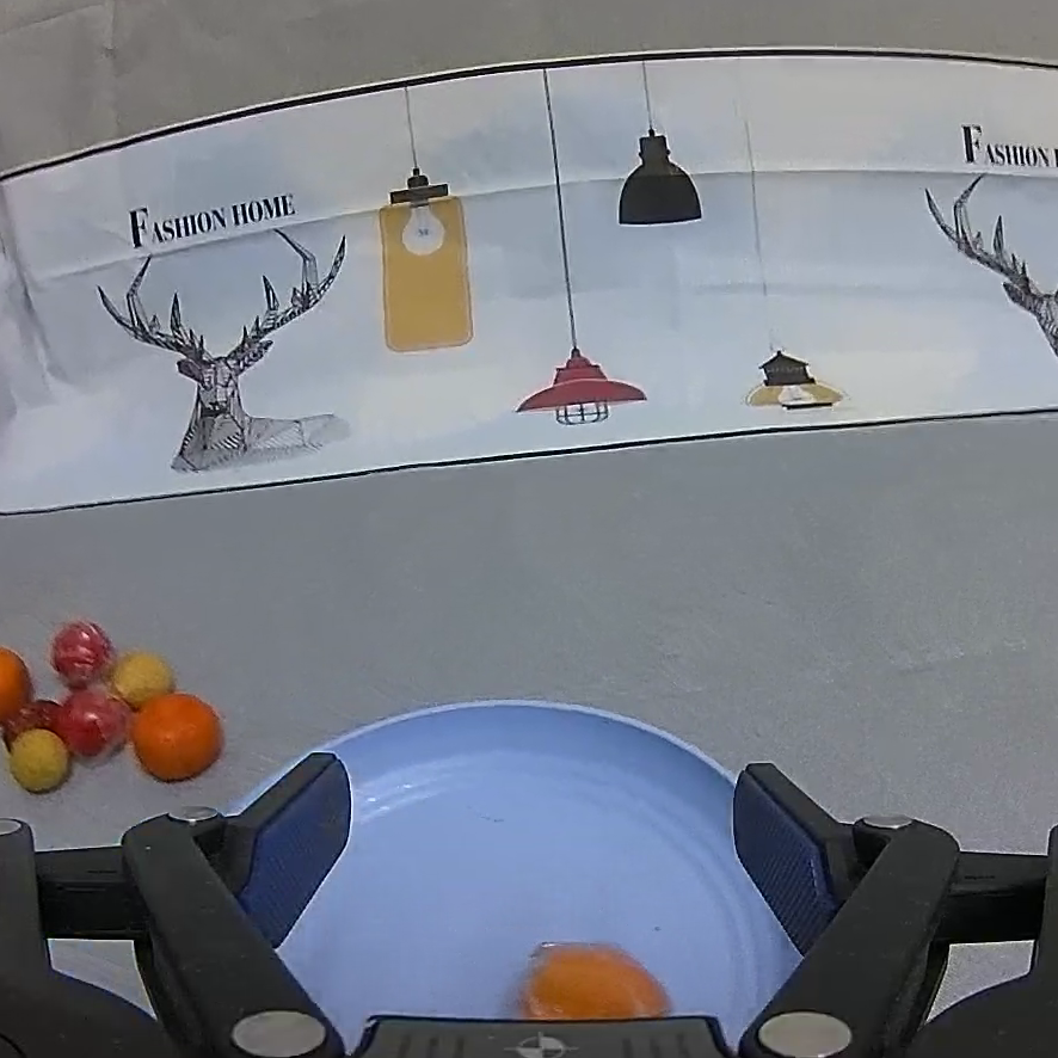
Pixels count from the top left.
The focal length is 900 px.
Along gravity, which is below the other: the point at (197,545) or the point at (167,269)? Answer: point at (197,545)
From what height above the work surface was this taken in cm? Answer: 25.0
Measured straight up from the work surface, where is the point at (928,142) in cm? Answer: 13.7
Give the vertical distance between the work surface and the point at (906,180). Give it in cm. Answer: 11.1
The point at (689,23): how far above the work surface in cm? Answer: 22.3
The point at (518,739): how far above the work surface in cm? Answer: 1.6
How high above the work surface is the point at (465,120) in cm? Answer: 16.9
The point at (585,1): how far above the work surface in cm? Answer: 24.4
